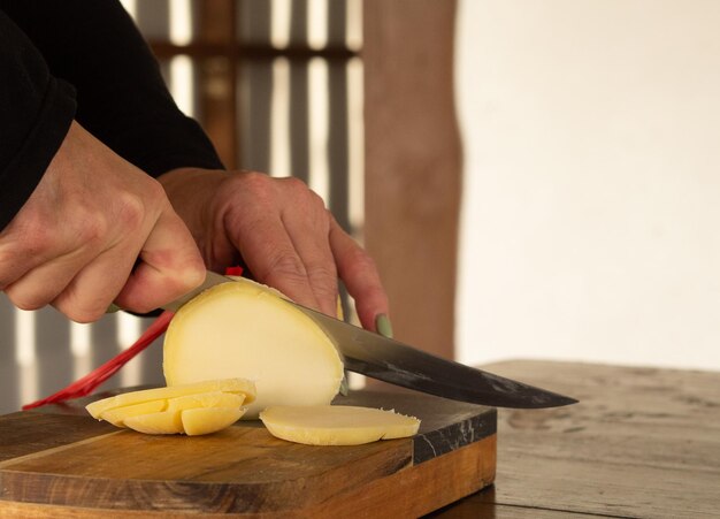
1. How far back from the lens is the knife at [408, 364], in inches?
The knife at [408, 364] appears at a camera distance of 35.8 in.
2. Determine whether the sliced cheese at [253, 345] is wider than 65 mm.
yep
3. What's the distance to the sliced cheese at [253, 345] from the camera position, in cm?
The sliced cheese at [253, 345] has a depth from the camera of 86.4 cm.
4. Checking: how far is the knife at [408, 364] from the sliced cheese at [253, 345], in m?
The sliced cheese at [253, 345] lies at a distance from the knife at [408, 364] of about 0.086 m.
